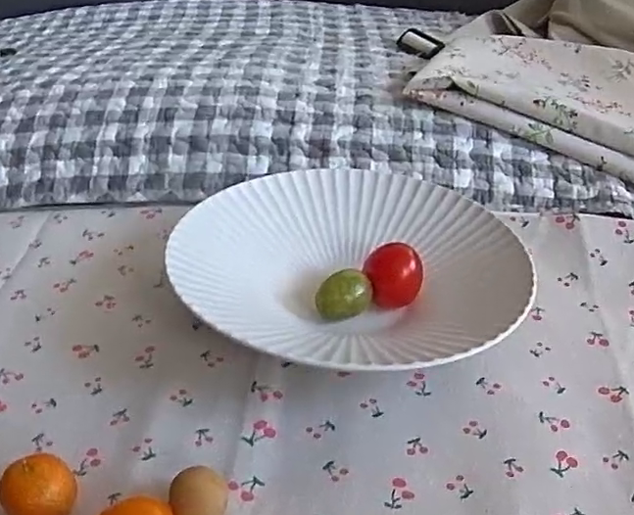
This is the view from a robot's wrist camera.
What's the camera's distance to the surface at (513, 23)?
0.816 m
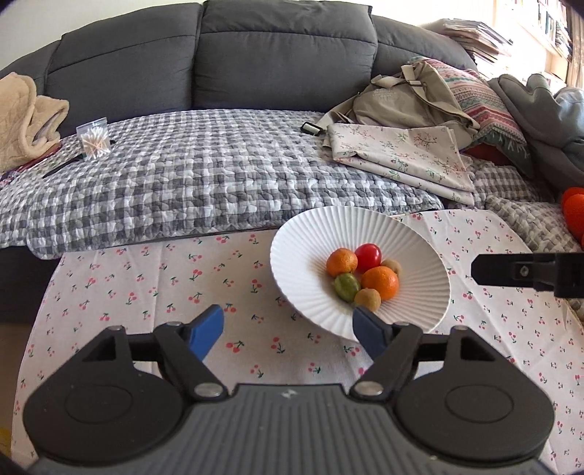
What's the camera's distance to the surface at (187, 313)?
0.280 m
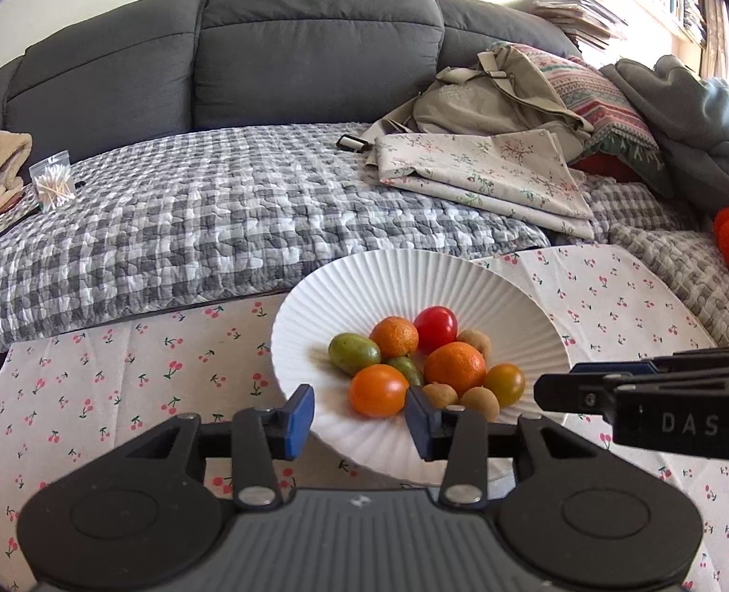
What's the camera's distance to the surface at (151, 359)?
0.255 m
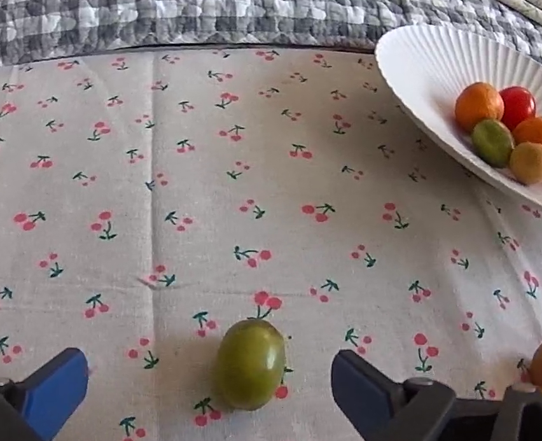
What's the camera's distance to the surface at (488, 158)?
0.285 m
